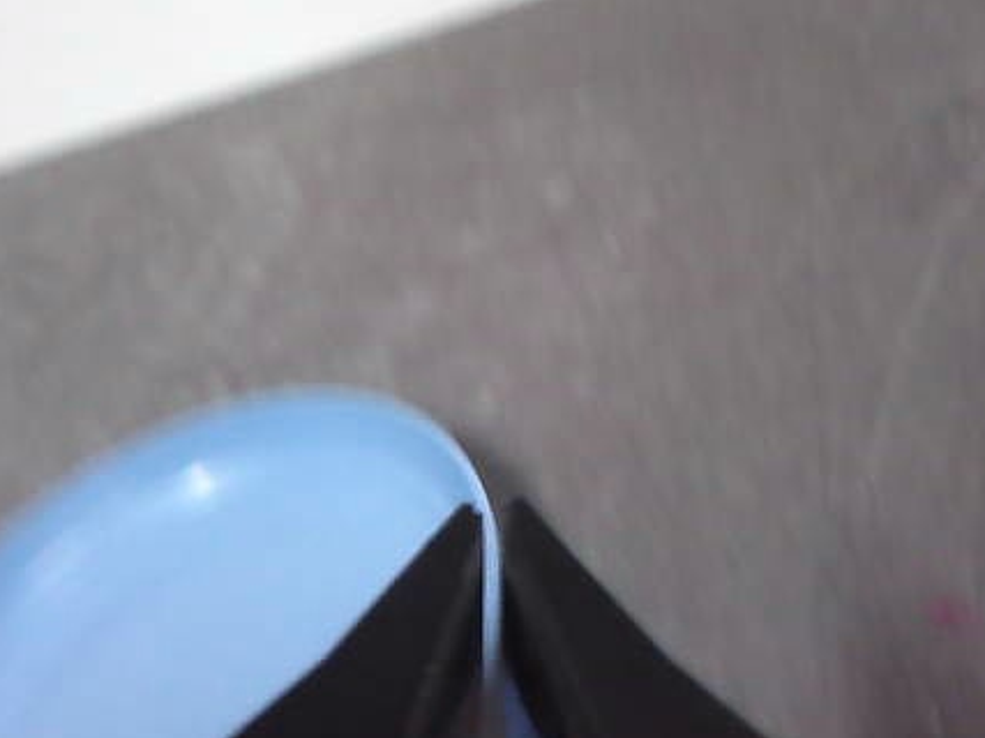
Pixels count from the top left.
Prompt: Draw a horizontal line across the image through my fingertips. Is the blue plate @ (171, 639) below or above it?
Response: The blue plate @ (171, 639) appears below the fingertips in the image.

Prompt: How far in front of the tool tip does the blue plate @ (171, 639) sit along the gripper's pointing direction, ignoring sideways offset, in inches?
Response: 5.8 inches.

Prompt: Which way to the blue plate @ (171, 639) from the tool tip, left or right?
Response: I'd say left.

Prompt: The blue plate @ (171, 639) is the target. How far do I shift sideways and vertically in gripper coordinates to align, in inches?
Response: Go 3.7 inches left and 5.4 inches down.

